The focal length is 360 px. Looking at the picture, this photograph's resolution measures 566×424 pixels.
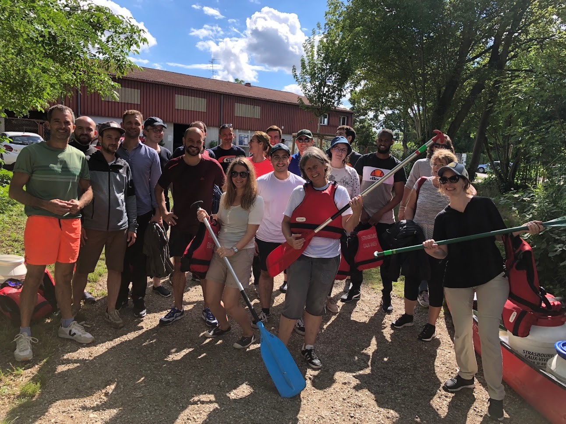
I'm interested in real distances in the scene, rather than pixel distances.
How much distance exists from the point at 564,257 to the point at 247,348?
3.63 metres

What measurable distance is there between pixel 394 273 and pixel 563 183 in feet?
8.29

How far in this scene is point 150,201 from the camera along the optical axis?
170 inches

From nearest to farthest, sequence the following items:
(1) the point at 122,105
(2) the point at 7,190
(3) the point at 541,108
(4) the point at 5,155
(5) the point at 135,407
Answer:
(5) the point at 135,407
(2) the point at 7,190
(3) the point at 541,108
(4) the point at 5,155
(1) the point at 122,105

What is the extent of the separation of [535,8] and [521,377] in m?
13.4

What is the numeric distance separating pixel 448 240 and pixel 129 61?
278 inches

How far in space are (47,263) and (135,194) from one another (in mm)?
1164

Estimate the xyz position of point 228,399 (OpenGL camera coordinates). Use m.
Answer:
(-0.44, -1.53, -2.96)

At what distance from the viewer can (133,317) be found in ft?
14.1

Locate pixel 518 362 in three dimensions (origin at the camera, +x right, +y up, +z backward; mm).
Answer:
(1980, -1261, -3049)

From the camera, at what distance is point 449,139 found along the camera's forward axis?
4.15 meters

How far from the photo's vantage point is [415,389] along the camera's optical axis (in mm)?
3227

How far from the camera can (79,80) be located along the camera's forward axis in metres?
6.93

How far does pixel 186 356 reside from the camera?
11.7 feet

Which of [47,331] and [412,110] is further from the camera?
[412,110]

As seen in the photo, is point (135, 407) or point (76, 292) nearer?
point (135, 407)

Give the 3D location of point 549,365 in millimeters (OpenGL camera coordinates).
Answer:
(2158, -1247, -2945)

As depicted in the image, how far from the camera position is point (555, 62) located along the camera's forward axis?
519cm

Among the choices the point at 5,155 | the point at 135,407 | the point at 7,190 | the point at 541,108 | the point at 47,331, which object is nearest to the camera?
the point at 135,407

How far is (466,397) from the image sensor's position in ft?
10.2

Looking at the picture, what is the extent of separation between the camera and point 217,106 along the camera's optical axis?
98.9 ft

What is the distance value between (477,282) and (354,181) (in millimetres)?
2006
